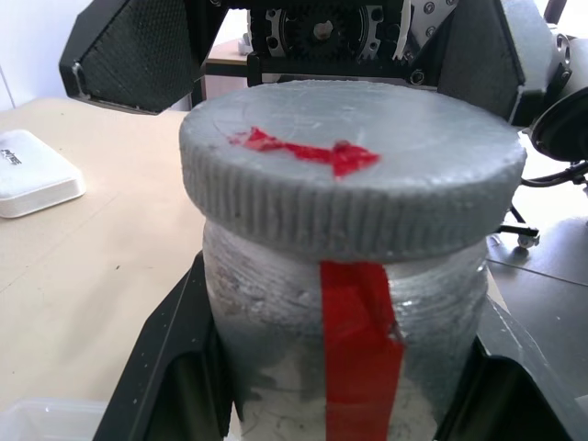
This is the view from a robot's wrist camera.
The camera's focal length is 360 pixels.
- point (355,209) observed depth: 50 mm.
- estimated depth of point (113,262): 313 mm.
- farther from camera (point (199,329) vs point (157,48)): Point (157,48).
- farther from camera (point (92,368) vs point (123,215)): Point (123,215).
